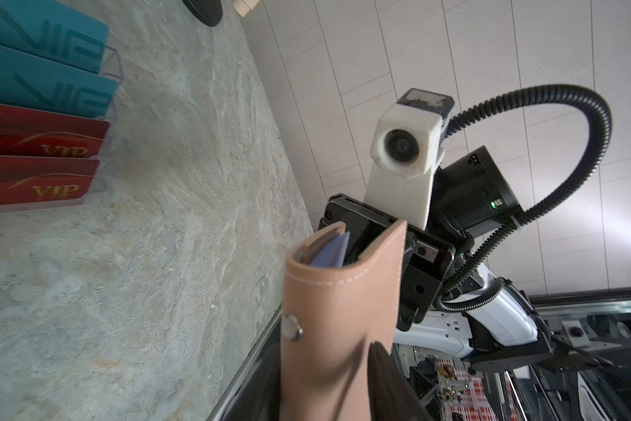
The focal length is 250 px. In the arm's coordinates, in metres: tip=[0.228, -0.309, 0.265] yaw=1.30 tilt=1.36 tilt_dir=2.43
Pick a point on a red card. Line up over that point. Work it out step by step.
Red card: at (32, 126)
Where the gripper would land: (17, 384)
Offset right in the image ≈ -0.090 m (as if seen from straight overhead; perspective puts the point's pixel right of the landing spot)
Offset up in the image ≈ 0.143 m
Image right, in the arm's axes = (cos(yaw), sin(yaw)) = (cos(1.30), sin(1.30)) = (0.267, 0.964)
Image up, in the arm's axes = (-sin(yaw), cos(yaw)) = (-0.964, 0.267)
Move = offset right · image right + offset up · image up = -0.090 · (0.267, 0.964) + 0.143 · (-0.964, 0.267) = (-0.162, -0.049) m
New position = tip + move = (0.228, -0.309) + (-0.162, -0.049) = (0.066, -0.358) m
Distance to move = √((-0.162)² + (-0.049)²) = 0.169 m
Lined up already (within 0.02 m)? 0.169 ≥ 0.02, so no
